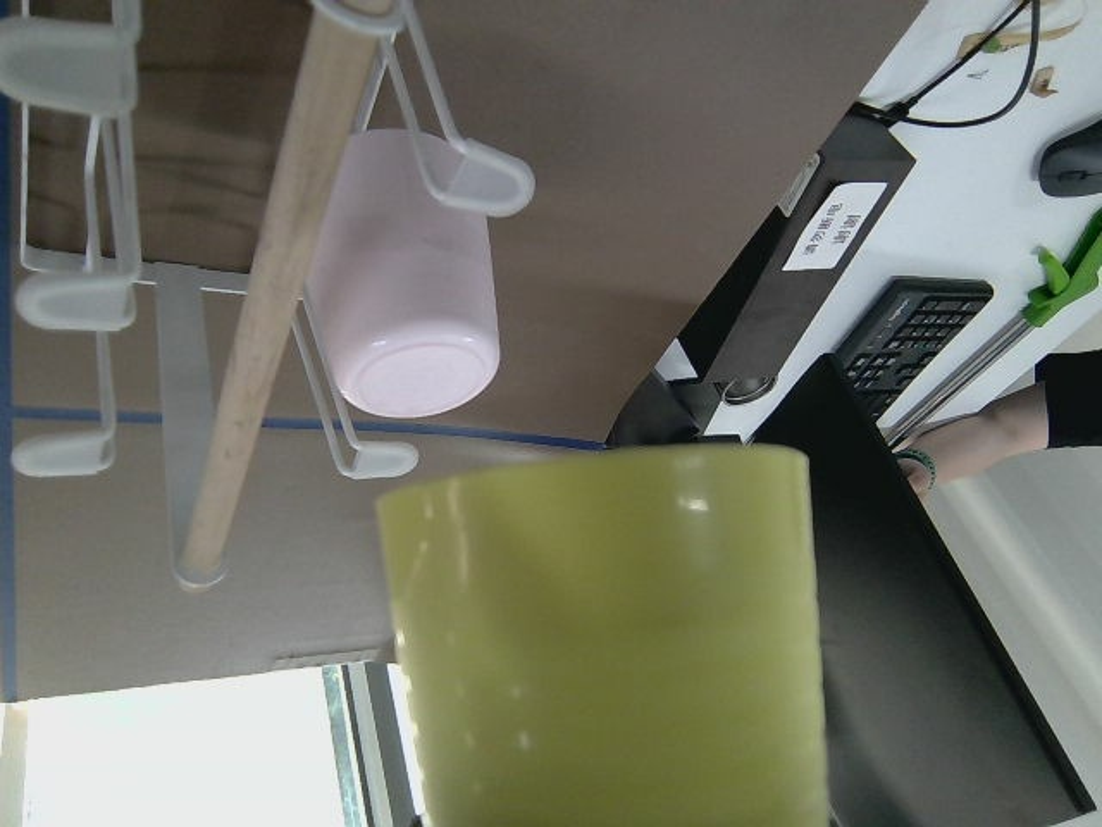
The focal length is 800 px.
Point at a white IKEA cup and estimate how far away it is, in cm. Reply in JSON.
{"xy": [400, 285], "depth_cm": 25.1}
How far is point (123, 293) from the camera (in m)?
0.21
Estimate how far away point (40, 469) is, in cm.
24.9
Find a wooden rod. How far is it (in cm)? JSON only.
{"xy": [338, 55], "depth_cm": 15.8}
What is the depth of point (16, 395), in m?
0.43
